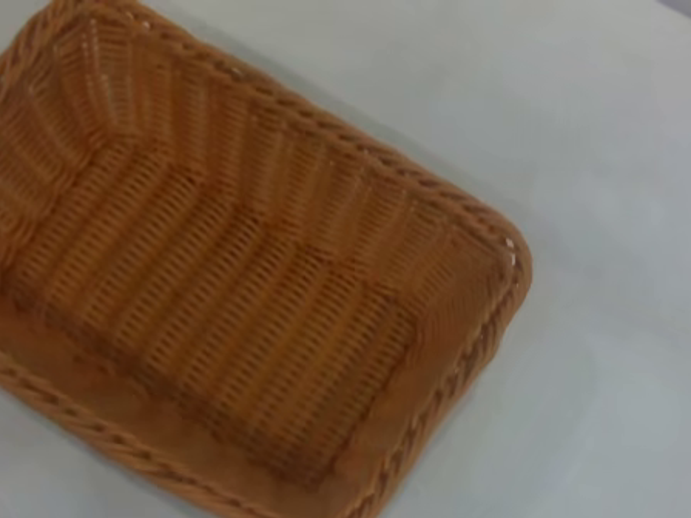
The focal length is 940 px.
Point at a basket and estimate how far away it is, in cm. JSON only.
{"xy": [224, 285], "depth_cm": 56.2}
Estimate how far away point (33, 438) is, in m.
0.546
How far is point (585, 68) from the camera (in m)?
0.613
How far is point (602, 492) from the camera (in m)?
0.529
